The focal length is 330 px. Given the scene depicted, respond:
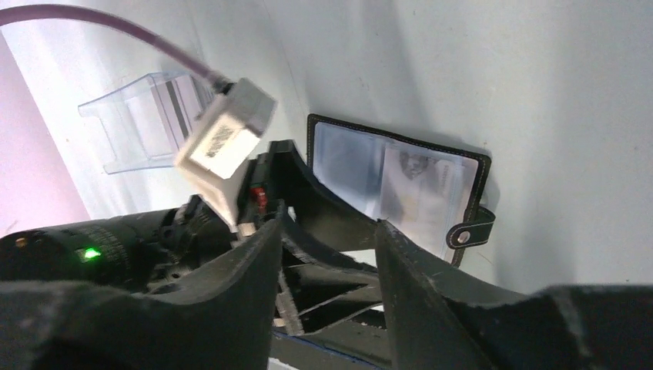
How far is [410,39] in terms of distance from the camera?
0.770ft

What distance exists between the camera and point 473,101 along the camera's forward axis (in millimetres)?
227

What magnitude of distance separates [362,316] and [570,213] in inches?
9.15

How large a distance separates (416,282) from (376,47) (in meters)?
0.214

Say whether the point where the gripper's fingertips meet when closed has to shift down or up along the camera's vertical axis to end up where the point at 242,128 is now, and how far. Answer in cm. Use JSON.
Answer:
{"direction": "up", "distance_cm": 4.5}

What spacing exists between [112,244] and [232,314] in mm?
132

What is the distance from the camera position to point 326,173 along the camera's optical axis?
312 mm

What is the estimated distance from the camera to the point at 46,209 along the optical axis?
0.730 metres

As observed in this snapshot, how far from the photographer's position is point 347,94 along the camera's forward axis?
0.913ft

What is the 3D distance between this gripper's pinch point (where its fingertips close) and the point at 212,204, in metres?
0.070

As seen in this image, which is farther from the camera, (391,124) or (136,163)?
(136,163)

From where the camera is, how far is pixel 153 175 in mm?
512

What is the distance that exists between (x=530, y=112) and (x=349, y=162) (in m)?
0.141

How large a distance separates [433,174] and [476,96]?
0.064 meters

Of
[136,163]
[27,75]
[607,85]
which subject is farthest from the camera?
[27,75]

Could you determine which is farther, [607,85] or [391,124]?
[391,124]

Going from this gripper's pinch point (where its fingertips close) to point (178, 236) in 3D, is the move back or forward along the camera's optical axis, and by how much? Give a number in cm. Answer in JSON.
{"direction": "forward", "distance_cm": 5.9}

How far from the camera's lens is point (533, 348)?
4.0cm

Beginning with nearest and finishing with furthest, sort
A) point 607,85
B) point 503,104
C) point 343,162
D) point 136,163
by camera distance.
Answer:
point 607,85 → point 503,104 → point 343,162 → point 136,163

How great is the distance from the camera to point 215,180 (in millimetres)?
173

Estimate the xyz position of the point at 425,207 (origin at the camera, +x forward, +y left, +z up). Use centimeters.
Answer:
(26.8, -7.8, -1.7)

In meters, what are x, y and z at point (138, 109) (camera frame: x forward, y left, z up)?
(0.466, 0.271, 0.109)

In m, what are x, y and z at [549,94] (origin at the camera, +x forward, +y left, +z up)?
(0.203, -0.136, 0.057)

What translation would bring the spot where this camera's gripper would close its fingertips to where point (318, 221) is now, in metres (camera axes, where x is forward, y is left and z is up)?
(0.109, 0.008, -0.010)

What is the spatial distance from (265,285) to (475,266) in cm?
22.1

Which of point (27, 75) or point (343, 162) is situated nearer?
point (343, 162)

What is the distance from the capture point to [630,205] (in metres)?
0.201
